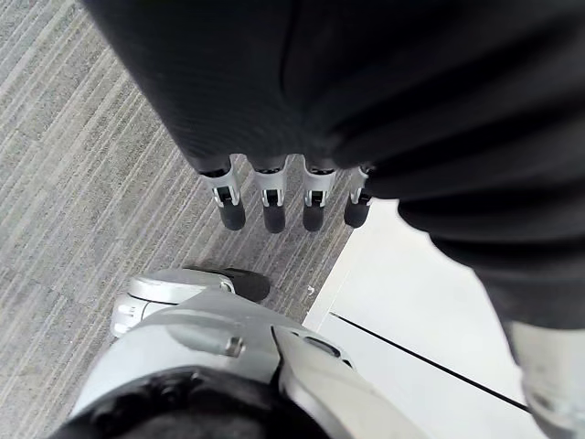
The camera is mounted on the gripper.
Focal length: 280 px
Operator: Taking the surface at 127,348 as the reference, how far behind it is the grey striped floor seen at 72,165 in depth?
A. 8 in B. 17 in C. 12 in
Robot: B.
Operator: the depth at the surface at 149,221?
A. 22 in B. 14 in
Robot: A.
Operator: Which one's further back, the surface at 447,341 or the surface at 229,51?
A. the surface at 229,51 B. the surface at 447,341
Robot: B.
